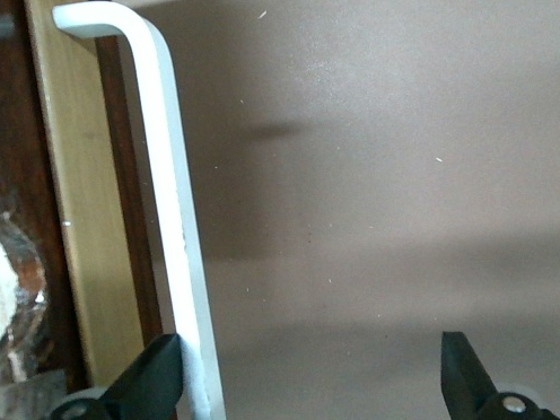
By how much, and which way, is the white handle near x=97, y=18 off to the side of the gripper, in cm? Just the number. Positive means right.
-7.3

